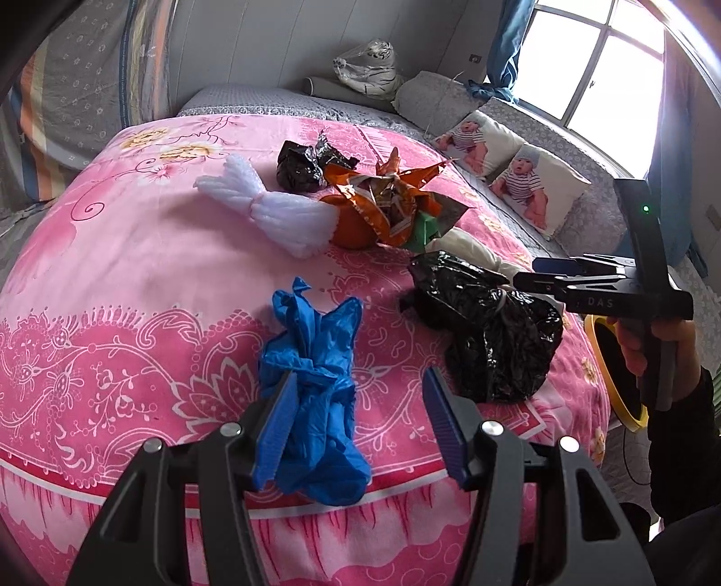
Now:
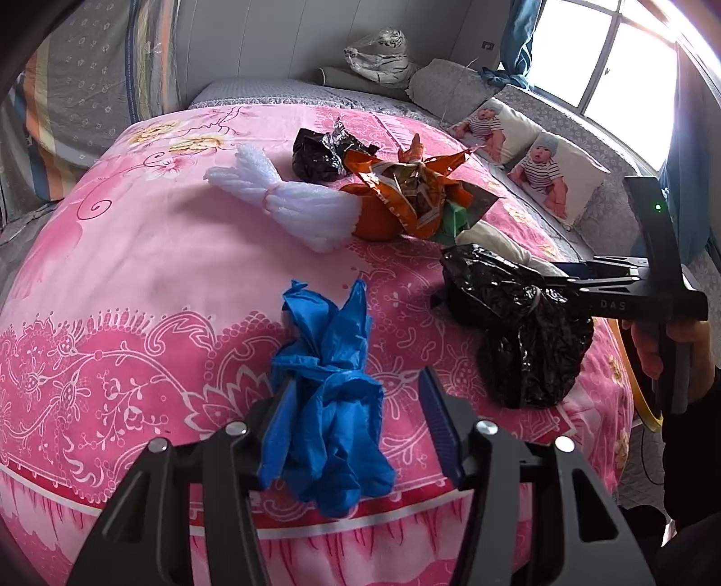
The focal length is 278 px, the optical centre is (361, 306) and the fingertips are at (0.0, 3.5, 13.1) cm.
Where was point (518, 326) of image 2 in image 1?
[484, 326]
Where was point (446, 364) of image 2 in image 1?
[415, 361]
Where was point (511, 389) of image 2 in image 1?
[478, 385]
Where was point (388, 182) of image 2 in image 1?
[364, 193]
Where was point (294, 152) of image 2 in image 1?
[279, 163]
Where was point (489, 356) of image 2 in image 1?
[456, 354]
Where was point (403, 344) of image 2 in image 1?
[374, 342]
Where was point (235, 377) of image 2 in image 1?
[219, 368]
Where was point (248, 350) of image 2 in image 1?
[232, 344]
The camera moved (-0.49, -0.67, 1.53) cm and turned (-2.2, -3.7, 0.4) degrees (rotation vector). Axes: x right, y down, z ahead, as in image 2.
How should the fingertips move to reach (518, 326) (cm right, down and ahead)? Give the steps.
In image 1: (484, 326)
Lens distortion: too large to triangulate
Depth ≈ 16.2 cm
Right of the camera ≈ 10.4 cm
Down from the camera ≈ 1.3 cm
From the fingertips = (right, down, depth) - fingertips = (10.4, 1.3, 16.2) - (0.0, 3.5, 13.1) = (10.4, -2.2, 3.1) cm
Would closing now pinch that exact spot? no
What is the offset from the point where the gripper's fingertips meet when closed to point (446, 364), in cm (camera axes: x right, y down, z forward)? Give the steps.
In image 1: (415, 361)
Lens distortion: too large to triangulate
Depth ≈ 16.6 cm
Right of the camera ≈ 5.3 cm
Down from the camera ≈ 3.6 cm
From the fingertips = (right, down, depth) - fingertips = (5.3, 3.6, 16.6) - (0.0, 3.5, 13.1) = (5.3, 0.1, 3.5) cm
Would closing now pinch that exact spot? no
